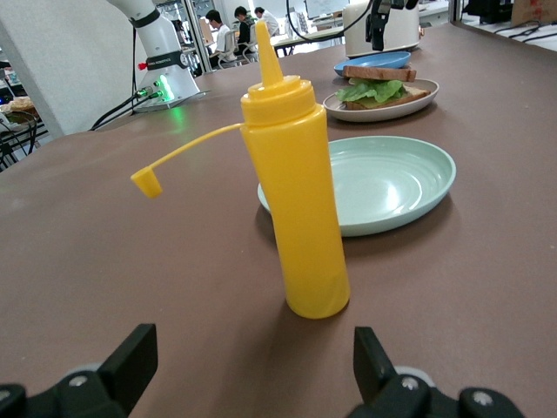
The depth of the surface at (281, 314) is 23.7 cm.
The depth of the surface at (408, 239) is 27.8 cm.
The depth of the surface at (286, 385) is 19.1 cm.
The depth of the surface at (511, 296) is 21.2 cm.
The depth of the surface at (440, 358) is 18.6 cm.
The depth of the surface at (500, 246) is 25.0 cm.
